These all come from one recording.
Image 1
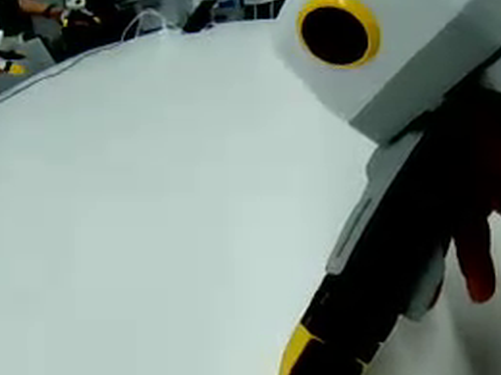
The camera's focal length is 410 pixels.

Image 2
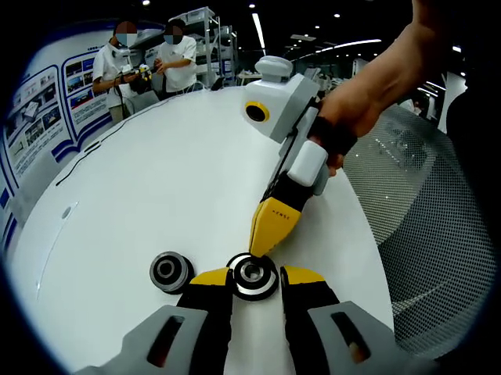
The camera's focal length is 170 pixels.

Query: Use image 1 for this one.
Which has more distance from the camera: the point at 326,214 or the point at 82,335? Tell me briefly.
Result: I'd go with the point at 326,214.
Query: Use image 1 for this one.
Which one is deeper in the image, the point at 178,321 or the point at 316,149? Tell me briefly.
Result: Looks like the point at 316,149.
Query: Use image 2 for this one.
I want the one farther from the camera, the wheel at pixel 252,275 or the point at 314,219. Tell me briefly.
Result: The point at 314,219 is further.
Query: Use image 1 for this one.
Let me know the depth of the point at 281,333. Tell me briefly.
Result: Looks like 0.183m.
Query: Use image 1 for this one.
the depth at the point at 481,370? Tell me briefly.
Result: It's roughly 0.147m from the lens.
